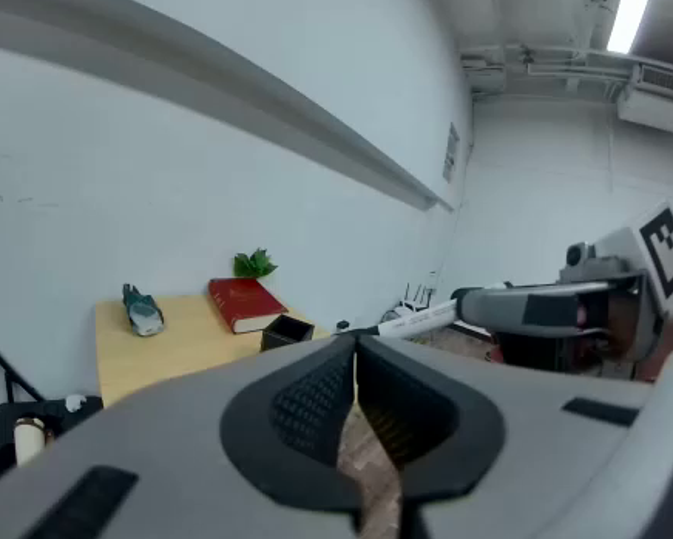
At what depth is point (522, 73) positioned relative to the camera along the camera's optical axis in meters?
1.523

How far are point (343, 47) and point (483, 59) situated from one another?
217.3 centimetres

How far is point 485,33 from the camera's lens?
1.244m

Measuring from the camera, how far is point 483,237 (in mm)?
2427

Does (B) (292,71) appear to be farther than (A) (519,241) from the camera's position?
No

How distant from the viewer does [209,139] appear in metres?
0.631

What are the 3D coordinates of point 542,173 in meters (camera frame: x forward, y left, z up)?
(1.942, -2.377, 0.998)

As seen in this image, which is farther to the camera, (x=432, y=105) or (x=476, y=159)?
(x=476, y=159)

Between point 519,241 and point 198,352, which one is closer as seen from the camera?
point 198,352

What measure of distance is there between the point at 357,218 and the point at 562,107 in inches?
120.52

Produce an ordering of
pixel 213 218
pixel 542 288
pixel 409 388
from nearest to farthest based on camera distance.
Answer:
pixel 409 388
pixel 542 288
pixel 213 218

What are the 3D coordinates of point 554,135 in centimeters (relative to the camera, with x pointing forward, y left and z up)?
(176.7, -259.1, 146.4)

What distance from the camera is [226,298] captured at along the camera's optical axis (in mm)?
727

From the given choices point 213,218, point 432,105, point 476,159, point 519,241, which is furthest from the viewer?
point 476,159

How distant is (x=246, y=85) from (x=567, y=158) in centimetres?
322.2

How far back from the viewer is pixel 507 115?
2.077 m

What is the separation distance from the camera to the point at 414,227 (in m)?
2.142

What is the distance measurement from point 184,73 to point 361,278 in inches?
58.39

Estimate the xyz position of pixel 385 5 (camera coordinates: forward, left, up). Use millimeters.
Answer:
(706, -228, 1337)

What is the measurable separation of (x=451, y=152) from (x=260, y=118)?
2.059 m

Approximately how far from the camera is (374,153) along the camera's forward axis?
115.7 centimetres

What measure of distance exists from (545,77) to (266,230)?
3.320 metres

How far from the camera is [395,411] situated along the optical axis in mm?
87
